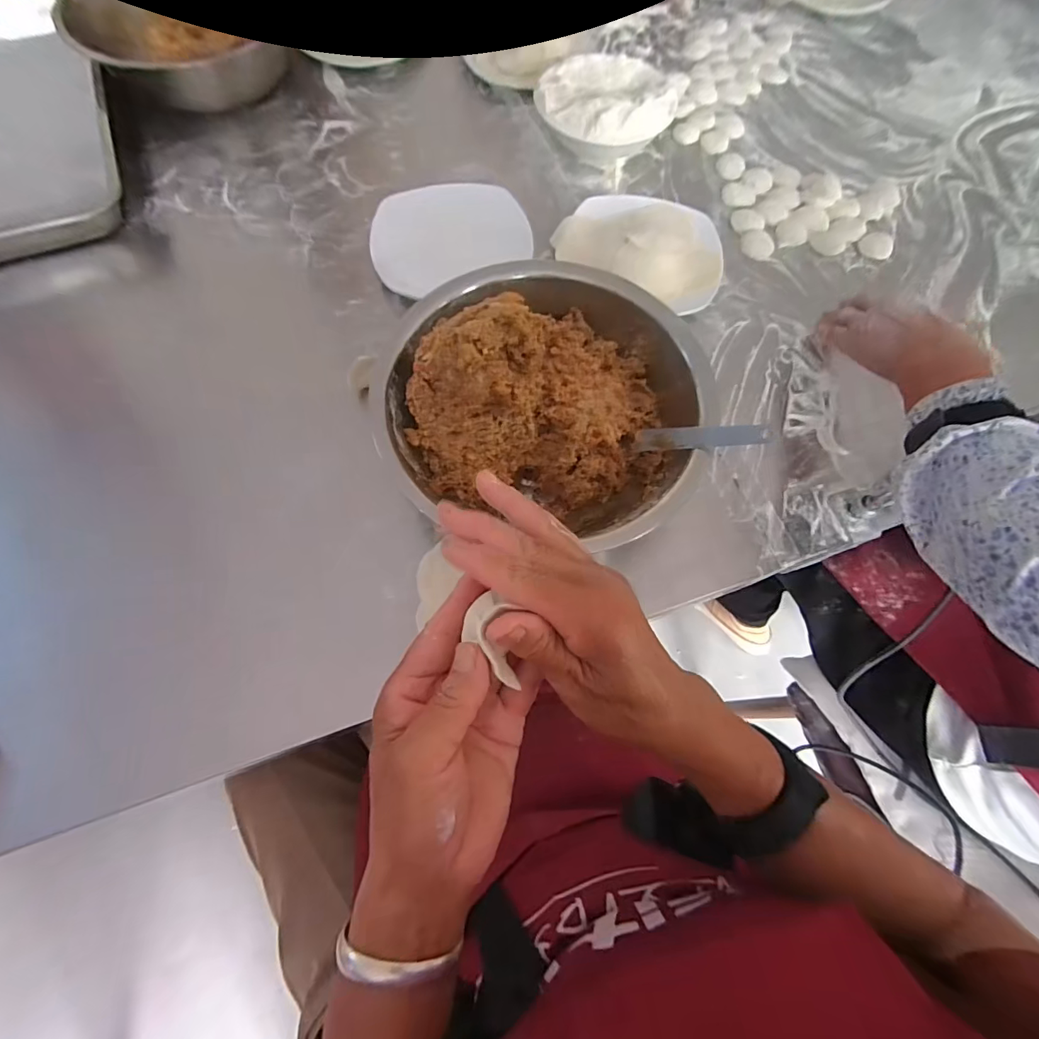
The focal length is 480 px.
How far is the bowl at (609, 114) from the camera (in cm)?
61.8
